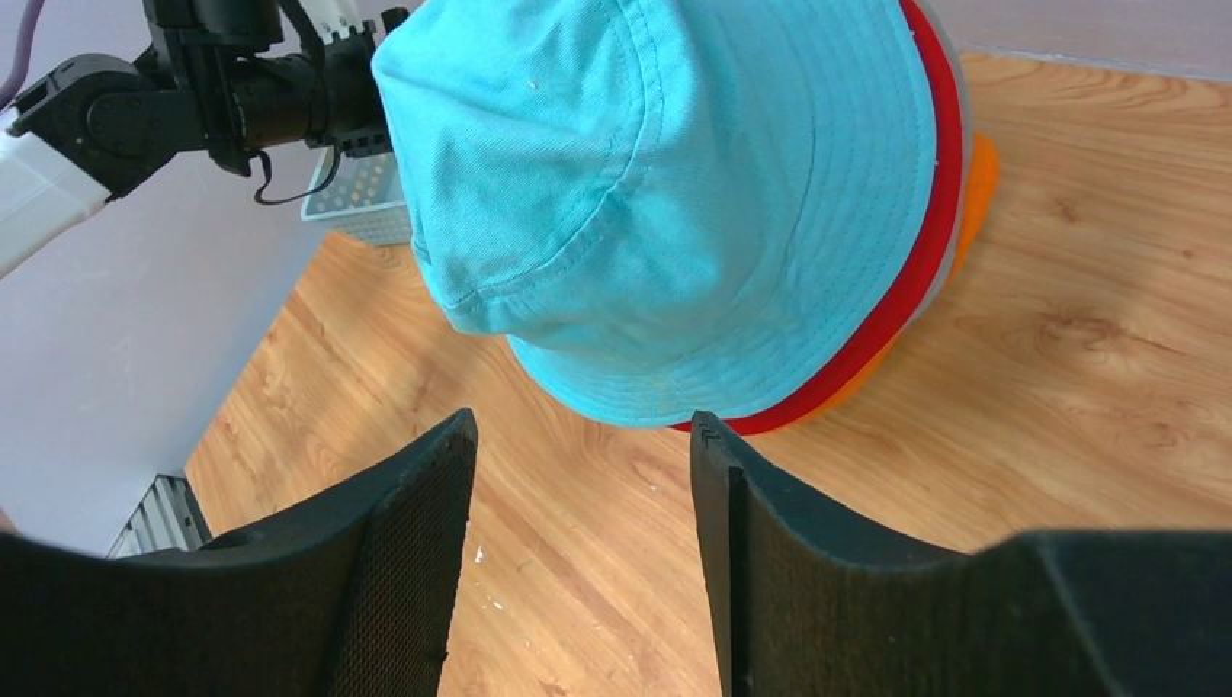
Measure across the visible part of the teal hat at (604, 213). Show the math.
Physical size ≈ 18.5 cm
Opposite edges: (410, 213), (924, 213)
Size in pixels = 924 − 410 = 514 px
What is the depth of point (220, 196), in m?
0.710
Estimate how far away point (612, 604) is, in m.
0.407
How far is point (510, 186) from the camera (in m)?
0.188
